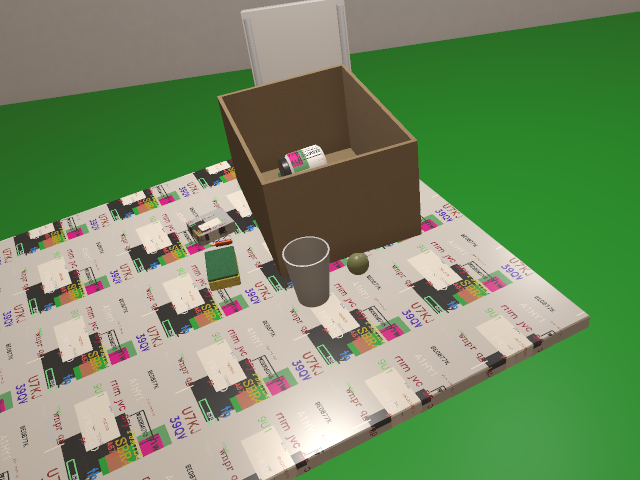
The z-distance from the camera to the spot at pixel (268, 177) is 1.6 metres.
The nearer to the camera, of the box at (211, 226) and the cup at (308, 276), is the cup.
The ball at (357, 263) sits 1.3 metres from the camera.
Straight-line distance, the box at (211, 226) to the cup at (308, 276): 0.3 metres.
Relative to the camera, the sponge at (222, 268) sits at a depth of 1.3 metres.
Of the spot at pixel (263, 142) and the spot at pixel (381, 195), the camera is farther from the spot at pixel (263, 142).
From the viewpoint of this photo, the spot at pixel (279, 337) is 1.2 metres away.
